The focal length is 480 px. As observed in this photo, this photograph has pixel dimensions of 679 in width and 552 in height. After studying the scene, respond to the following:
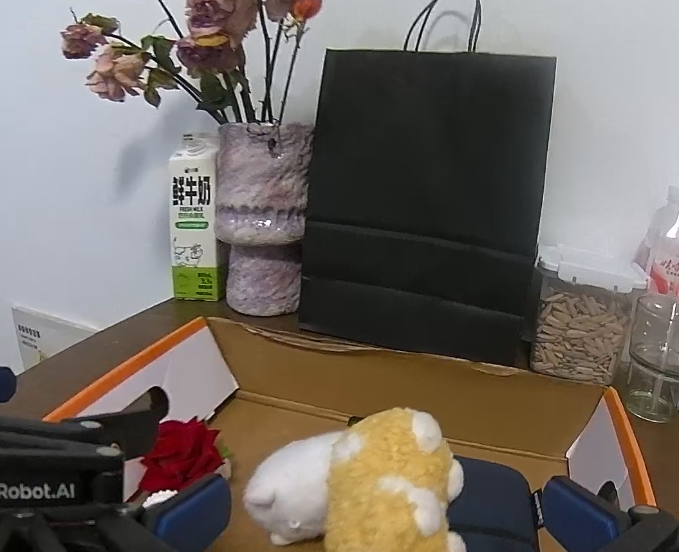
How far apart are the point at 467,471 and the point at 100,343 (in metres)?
0.443

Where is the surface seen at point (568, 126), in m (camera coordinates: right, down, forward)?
(0.258, -0.185, 0.496)

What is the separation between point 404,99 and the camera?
18.54 inches

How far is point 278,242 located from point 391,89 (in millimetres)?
217

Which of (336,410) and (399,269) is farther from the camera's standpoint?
(399,269)

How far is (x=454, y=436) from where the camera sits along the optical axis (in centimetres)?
34.3

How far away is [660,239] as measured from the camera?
436 millimetres

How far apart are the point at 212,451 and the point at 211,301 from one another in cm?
40.1

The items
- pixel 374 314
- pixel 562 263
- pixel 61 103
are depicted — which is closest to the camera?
pixel 562 263

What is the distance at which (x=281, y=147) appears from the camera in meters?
0.540

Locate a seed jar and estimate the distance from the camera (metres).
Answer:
(581, 319), 0.435 metres

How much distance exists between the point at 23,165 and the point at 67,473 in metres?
1.139

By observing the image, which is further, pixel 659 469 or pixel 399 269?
pixel 399 269

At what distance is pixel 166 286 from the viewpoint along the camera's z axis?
0.819 metres

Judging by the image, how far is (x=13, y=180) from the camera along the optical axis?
0.991 meters

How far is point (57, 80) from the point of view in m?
0.849

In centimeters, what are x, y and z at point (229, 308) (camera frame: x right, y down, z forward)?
(-14.8, 4.0, 63.3)

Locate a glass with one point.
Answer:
[668, 364]

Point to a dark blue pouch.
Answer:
(497, 519)

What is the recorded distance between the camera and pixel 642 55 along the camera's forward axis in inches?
17.12
